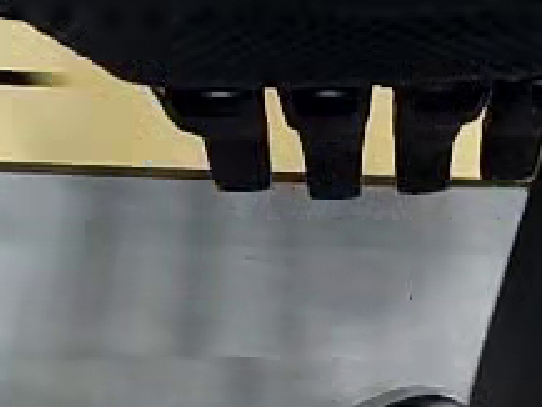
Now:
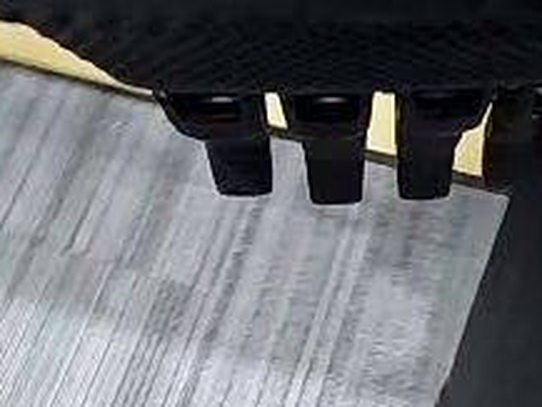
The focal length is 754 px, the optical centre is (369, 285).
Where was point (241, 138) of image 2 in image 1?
on the gripper
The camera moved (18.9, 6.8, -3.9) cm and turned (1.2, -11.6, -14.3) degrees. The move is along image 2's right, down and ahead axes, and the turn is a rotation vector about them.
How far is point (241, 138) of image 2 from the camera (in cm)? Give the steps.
Same point in image 1: it moves with the camera, so can't triangulate
Depth ≈ 13.6 cm
